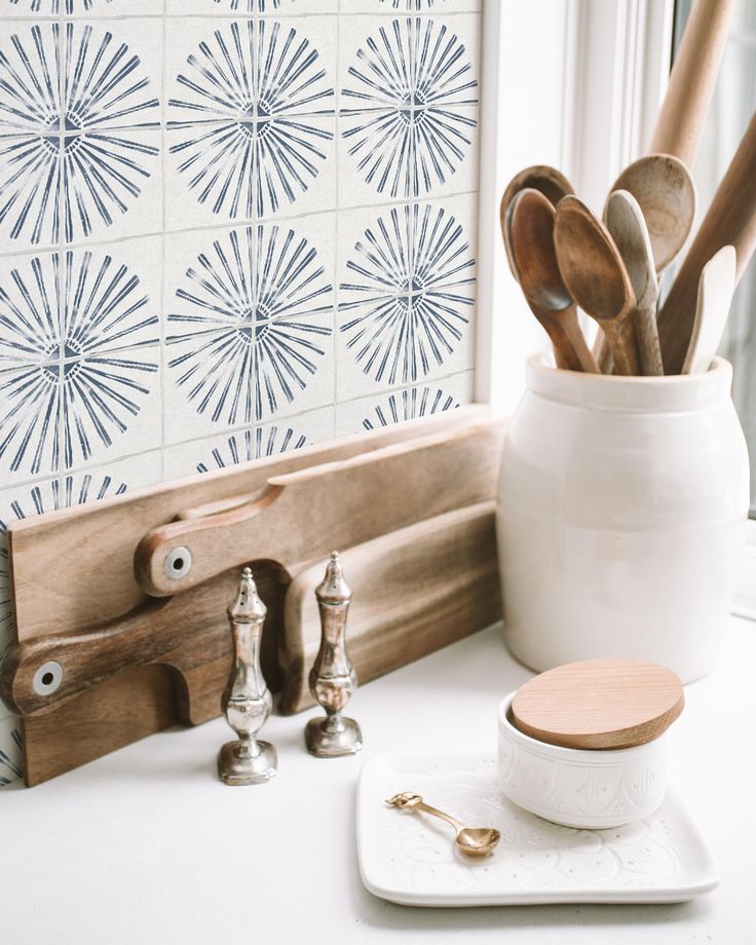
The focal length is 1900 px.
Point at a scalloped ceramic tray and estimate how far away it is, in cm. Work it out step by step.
Pixel: (521, 849)
Edges: (357, 822), (718, 877)
Size in the image = √((718 - 357)² + (877 - 822)²) = 365 px
Real size ≈ 19.8 cm
Depth = focal length · real size / size in the image = 1900 · 19.8 / 365 = 103.1 cm
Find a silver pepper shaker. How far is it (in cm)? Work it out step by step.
Pixel: (247, 693)
Edges: (247, 568), (247, 782)
Size in the image = 782 - 568 = 214 px
Real size ≈ 12.5 cm
Depth = focal length · real size / size in the image = 1900 · 12.5 / 214 = 111.0 cm
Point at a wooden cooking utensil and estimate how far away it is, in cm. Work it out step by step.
Pixel: (545, 278)
Edges: (517, 194), (576, 369)
Size in the image = √((576 - 517)² + (369 - 194)²) = 185 px
Real size ≈ 11.7 cm
Depth = focal length · real size / size in the image = 1900 · 11.7 / 185 = 120.2 cm
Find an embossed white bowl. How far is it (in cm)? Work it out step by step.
Pixel: (580, 779)
Edges: (498, 762), (663, 795)
Size in the image = √((663 - 498)² + (795 - 762)²) = 168 px
Real size ≈ 9.2 cm
Depth = focal length · real size / size in the image = 1900 · 9.2 / 168 = 104.0 cm
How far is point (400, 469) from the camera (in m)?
1.265
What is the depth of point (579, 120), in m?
1.399
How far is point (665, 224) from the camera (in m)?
1.212
